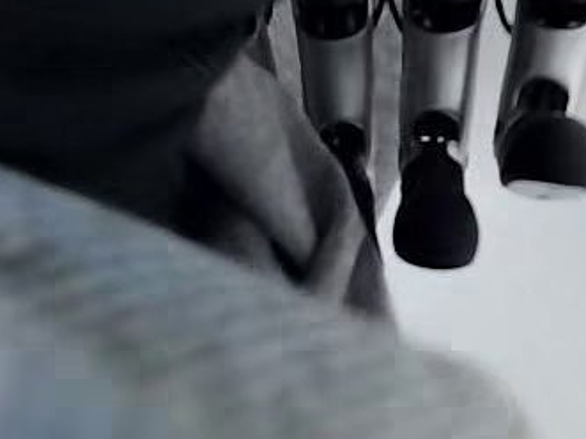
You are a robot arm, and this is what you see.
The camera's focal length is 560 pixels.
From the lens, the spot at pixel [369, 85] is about 0.14 m away.
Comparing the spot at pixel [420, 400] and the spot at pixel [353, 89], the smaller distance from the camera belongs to the spot at pixel [420, 400].
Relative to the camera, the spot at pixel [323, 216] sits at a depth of 0.11 m.
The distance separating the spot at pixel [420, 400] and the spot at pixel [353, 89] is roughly 0.08 m.
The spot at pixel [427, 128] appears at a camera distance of 0.13 m.
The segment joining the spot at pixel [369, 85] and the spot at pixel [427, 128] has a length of 0.02 m.
